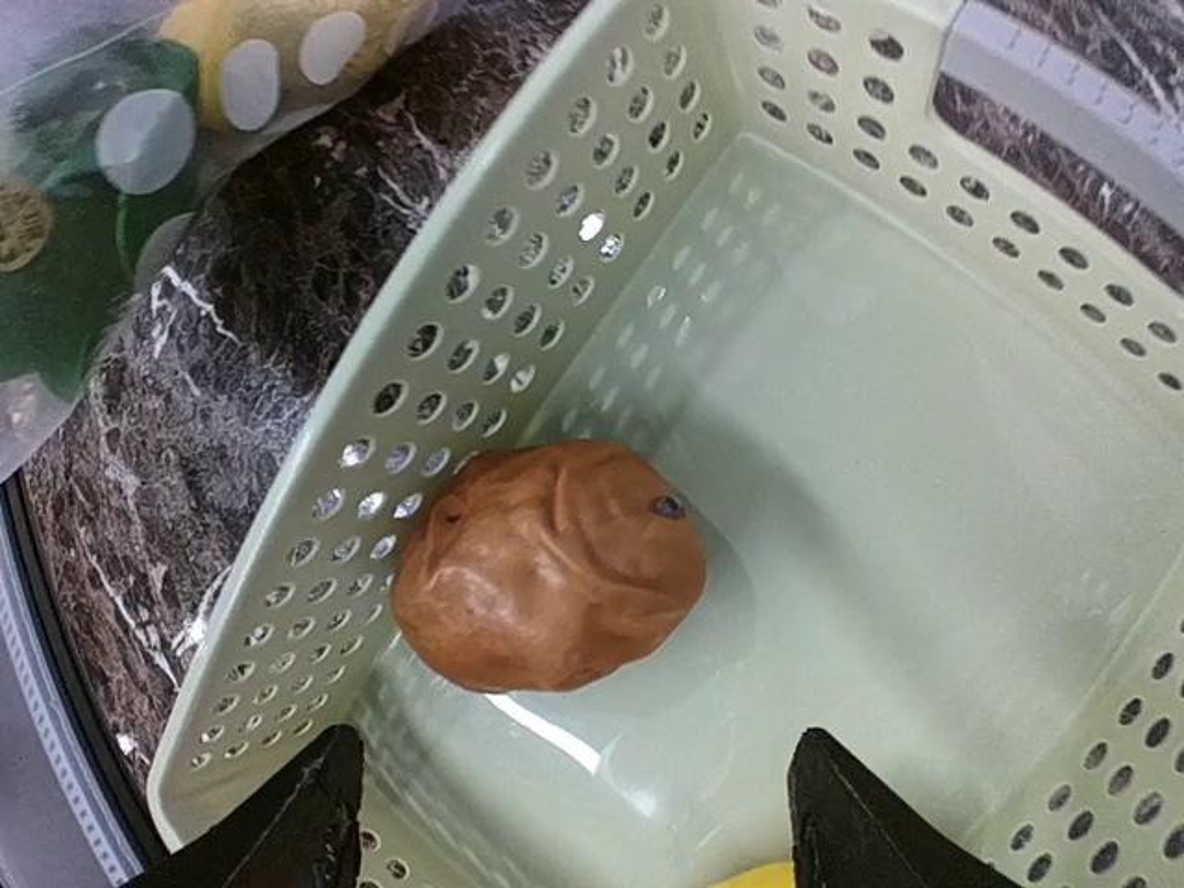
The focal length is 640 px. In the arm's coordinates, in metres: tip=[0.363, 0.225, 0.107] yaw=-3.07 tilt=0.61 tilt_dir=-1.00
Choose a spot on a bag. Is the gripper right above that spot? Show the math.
Bag: at (110, 167)
Where the gripper would land: (674, 648)
Error right in the image ≈ -0.122 m
Error up in the image ≈ 0.128 m
Image right, in the arm's axes = (cos(yaw), sin(yaw)) = (cos(-3.07), sin(-3.07)) = (-0.997, -0.072)
Image up, in the arm's axes = (-sin(yaw), cos(yaw)) = (0.072, -0.997)
Move = error right * image right + error up * image up = -0.122 * (-0.997, -0.072) + 0.128 * (0.072, -0.997) = (0.131, -0.119) m
New position = tip + move = (0.363, 0.225) + (0.131, -0.119) = (0.494, 0.106) m
Length of the move = sqrt(0.131^2 + (-0.119)^2) = 0.177 m
Lined up (within 0.02 m)? 0.177 >= 0.02, so no
